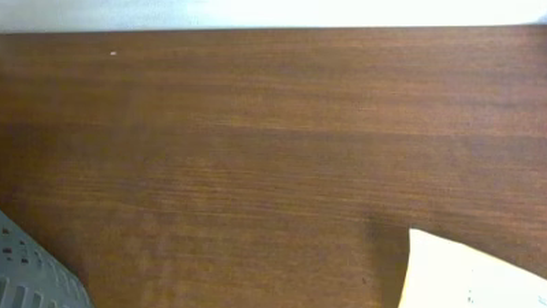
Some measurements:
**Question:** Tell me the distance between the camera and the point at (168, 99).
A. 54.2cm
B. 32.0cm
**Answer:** A

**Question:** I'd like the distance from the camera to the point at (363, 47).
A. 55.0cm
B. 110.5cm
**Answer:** A

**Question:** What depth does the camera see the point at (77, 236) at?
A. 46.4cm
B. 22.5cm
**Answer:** A

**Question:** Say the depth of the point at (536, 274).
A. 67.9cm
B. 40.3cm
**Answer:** B

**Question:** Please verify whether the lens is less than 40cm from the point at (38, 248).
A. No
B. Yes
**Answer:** B

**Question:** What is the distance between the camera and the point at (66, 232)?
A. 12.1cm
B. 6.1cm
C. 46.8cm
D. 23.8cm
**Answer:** C

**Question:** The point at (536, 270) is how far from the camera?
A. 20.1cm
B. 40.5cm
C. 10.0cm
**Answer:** B

